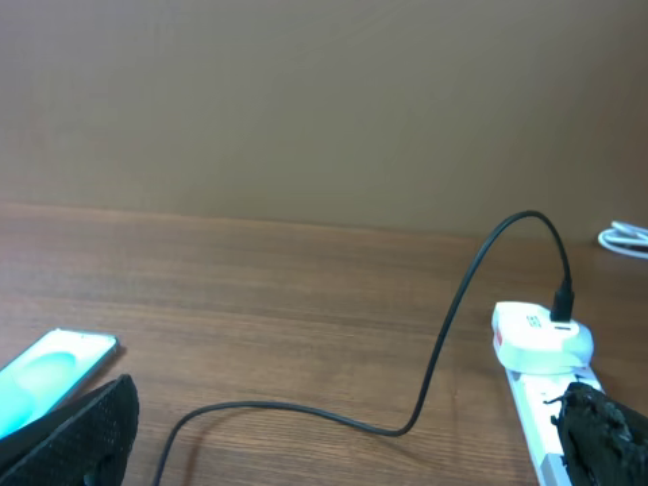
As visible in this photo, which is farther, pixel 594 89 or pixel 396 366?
pixel 594 89

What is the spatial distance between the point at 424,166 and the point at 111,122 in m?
0.440

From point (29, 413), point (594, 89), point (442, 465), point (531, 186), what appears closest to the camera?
point (442, 465)

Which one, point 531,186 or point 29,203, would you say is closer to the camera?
point 531,186

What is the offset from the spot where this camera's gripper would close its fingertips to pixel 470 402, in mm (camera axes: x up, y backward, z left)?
(-91, -242, -110)

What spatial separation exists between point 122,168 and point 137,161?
0.027m

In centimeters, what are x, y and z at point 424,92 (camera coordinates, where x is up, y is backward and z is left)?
(19.2, -55.0, -12.9)

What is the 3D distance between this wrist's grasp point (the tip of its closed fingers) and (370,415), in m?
0.252

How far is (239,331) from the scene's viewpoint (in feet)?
1.370

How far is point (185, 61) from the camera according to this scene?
1.883 feet

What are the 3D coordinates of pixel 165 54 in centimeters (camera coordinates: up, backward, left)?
(24.3, -57.3, 20.3)

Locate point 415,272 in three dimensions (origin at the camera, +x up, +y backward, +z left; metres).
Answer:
(-0.035, -0.522, -0.110)

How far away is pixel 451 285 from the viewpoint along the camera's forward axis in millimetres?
494

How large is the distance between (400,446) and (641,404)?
0.671 ft

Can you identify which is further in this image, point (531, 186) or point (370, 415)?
point (531, 186)

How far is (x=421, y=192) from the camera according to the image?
0.610 meters

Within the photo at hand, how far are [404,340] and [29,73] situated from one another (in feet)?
1.986

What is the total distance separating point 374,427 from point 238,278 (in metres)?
0.249

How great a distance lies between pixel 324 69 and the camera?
1.818 ft

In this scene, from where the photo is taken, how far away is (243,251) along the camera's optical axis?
0.565 metres

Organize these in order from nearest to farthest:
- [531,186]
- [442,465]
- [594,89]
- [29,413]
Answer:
[442,465]
[29,413]
[594,89]
[531,186]

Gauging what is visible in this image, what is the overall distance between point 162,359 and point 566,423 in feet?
1.160

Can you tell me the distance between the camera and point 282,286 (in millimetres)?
491

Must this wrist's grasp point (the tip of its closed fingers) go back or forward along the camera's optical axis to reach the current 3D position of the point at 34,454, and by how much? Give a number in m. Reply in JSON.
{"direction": "back", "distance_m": 0.028}

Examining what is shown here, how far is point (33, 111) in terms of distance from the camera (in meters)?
0.633

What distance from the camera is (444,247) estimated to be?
0.584 metres

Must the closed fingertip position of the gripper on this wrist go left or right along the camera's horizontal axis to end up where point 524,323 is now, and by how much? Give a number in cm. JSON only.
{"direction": "right", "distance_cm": 15.3}
